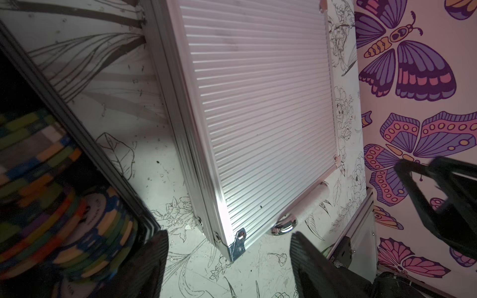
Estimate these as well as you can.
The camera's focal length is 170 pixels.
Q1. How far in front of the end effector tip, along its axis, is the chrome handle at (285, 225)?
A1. 5.2 cm

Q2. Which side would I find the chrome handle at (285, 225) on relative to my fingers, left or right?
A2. right

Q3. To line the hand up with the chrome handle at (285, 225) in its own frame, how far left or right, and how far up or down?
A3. 5.4 cm right and 5.3 cm down

